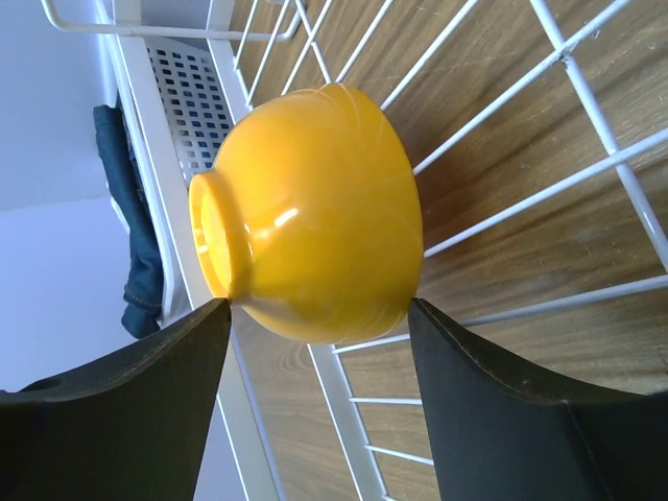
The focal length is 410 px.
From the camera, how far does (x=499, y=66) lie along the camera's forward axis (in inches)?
5.96

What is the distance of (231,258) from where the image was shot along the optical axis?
0.13 meters

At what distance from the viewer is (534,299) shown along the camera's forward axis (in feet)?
0.53

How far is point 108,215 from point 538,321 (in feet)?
2.27

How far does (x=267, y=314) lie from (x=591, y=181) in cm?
11.7

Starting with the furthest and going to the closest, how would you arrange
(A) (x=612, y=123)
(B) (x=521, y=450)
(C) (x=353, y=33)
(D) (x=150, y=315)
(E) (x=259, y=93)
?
1. (D) (x=150, y=315)
2. (E) (x=259, y=93)
3. (C) (x=353, y=33)
4. (A) (x=612, y=123)
5. (B) (x=521, y=450)

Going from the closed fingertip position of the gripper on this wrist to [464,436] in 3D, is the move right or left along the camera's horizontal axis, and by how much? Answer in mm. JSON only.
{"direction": "right", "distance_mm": 34}

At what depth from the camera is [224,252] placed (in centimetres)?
13.2

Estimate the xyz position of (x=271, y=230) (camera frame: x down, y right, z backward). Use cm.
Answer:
(-0.8, -2.0, -12.6)

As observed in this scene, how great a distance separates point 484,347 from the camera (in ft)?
0.32

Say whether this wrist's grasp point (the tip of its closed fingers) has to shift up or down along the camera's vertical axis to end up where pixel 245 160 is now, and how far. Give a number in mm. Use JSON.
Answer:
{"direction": "up", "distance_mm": 50}

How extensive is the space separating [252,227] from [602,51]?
0.12 metres

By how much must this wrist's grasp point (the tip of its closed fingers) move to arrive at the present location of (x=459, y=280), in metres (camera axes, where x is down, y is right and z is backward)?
(-0.007, 0.065, -0.044)

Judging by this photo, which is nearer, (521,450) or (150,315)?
(521,450)

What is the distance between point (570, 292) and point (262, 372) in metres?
0.47

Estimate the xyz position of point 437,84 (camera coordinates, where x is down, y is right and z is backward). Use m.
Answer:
(-0.075, 0.044, -0.179)

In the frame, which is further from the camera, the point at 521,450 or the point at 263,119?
the point at 263,119

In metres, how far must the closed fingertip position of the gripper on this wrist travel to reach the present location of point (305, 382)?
0.28

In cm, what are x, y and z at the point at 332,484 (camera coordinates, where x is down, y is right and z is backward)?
(23.2, -0.4, -41.0)

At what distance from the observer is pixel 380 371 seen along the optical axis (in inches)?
10.91

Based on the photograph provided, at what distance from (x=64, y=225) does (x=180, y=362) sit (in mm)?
668

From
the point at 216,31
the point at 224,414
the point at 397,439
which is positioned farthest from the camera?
the point at 397,439

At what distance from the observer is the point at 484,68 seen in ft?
0.52

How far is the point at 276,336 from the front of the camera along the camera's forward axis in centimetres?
45.7

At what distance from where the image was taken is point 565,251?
145 mm

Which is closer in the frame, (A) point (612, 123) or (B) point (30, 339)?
(A) point (612, 123)

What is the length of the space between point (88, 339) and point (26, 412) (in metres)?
0.65
